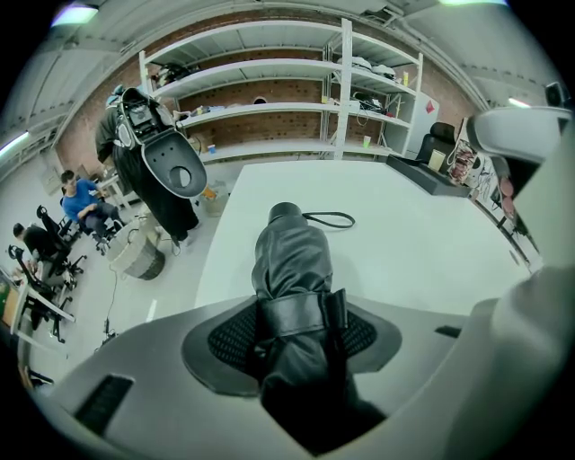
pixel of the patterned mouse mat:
not in the image
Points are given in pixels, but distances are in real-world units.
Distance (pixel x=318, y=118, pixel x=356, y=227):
206 cm
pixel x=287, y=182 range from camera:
29 cm
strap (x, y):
x=290, y=314
